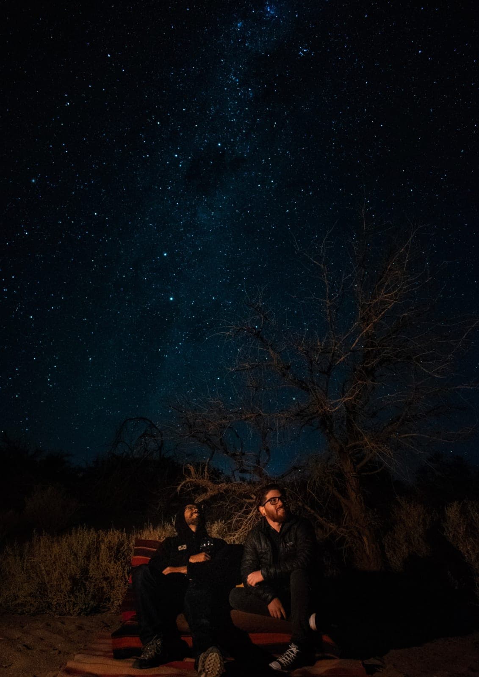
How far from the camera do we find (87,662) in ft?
13.8

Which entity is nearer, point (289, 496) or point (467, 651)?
point (467, 651)

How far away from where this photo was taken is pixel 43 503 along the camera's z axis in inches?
501

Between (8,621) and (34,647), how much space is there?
44.5 inches

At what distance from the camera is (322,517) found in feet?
27.7

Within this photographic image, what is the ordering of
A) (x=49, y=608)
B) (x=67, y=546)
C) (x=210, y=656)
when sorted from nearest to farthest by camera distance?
(x=210, y=656) → (x=49, y=608) → (x=67, y=546)

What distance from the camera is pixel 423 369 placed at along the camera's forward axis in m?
7.32

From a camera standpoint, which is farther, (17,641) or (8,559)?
(8,559)

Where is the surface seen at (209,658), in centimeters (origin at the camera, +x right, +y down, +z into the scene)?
(-24, 254, 373)

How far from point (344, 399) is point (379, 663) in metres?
3.53

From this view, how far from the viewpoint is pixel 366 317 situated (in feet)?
25.7

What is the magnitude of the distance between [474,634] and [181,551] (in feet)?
12.2

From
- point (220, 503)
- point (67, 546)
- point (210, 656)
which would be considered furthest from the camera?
point (220, 503)

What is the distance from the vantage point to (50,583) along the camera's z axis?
258 inches

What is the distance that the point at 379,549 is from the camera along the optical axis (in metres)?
8.22

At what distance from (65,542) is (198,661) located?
461cm

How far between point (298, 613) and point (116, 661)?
1.70m

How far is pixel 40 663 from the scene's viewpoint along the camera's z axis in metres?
4.52

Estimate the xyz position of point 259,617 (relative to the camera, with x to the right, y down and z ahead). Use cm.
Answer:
(19, 261, 438)

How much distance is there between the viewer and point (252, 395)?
829 centimetres

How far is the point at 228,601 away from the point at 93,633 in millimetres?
1936

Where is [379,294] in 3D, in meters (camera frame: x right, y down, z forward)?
(2.33, -0.73, 7.83)

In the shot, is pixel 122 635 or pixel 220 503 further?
pixel 220 503
